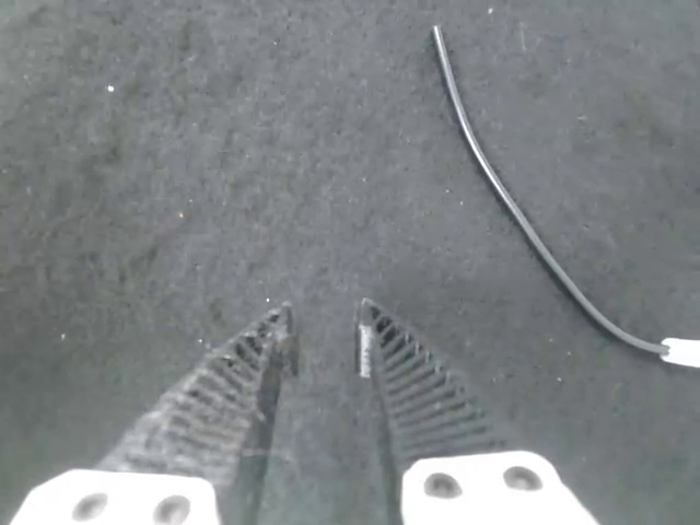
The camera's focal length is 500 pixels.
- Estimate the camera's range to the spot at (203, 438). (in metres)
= 0.085
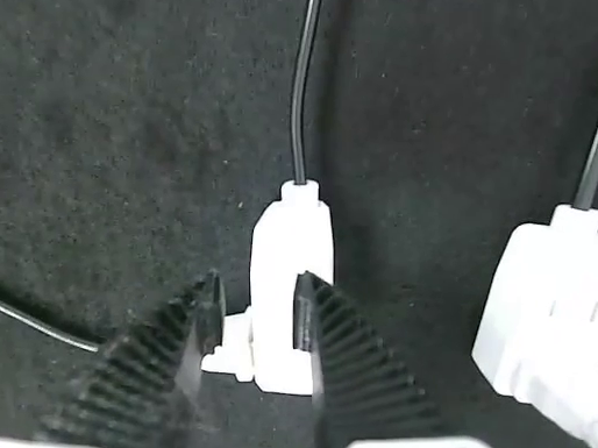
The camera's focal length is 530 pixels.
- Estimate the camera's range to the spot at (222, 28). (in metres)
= 0.135
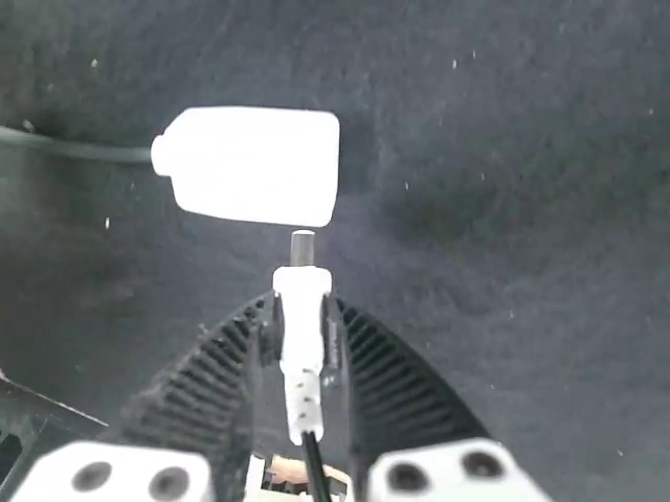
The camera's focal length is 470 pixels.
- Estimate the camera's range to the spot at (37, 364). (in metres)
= 0.226
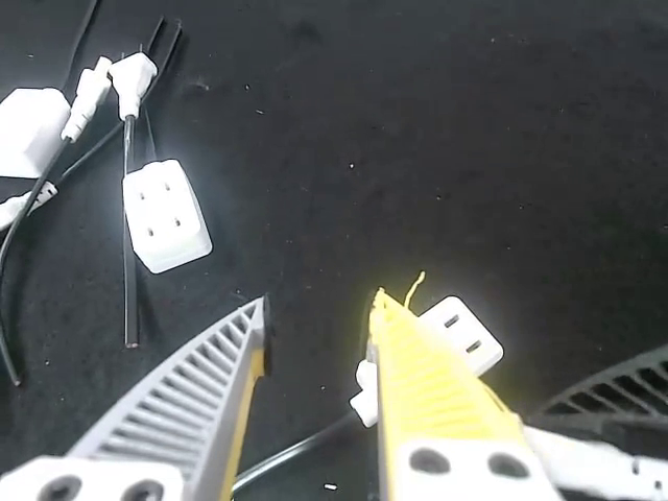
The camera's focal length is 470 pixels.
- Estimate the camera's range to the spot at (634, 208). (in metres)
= 0.231
